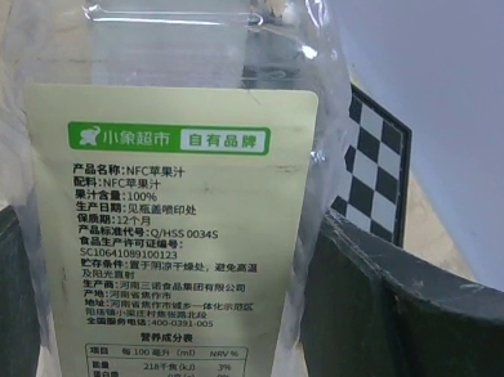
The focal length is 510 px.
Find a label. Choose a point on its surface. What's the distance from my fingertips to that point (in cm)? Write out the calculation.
Where the fingertips would meet: pixel (171, 197), depth ≈ 14.9 cm
Label: pixel (170, 187), depth ≈ 9.5 cm
Ahead = object depth - fingertip depth = 9.5 - 14.9 = -5.4 cm
Right of the fingertips ≈ 0.0 cm
Down from the fingertips ≈ -0.8 cm
Straight-line distance = √(ahead² + right² + down²) = √((-5.4)² + 0.0² + (-0.8)²) = 5.5 cm
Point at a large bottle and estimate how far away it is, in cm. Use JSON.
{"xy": [233, 7], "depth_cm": 9.6}
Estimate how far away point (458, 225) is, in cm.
65.8
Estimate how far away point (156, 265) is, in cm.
10.4
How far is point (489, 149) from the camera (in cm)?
60.7
